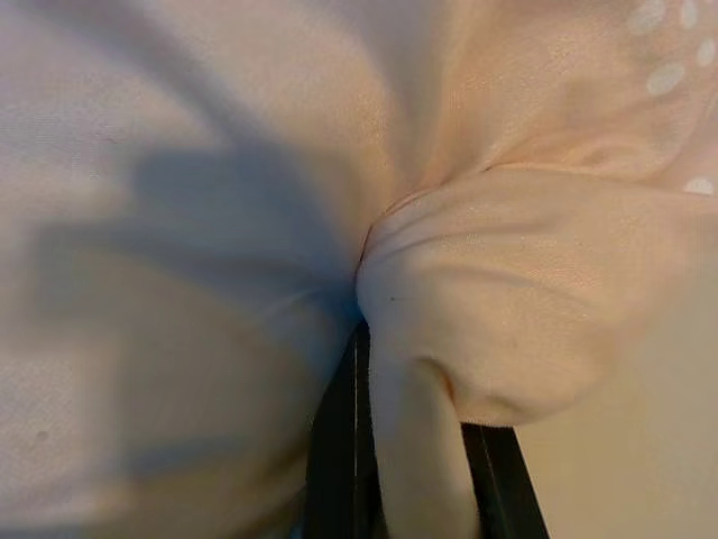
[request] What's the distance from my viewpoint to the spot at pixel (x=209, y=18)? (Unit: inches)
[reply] 2.8
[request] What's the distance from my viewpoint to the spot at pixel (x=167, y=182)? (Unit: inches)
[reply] 2.9
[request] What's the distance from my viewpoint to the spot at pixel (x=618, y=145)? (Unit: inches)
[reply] 3.8
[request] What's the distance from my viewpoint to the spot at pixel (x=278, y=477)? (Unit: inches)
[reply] 3.1
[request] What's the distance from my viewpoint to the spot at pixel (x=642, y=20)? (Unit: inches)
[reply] 3.6
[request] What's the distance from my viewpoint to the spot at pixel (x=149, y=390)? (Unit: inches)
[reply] 2.8
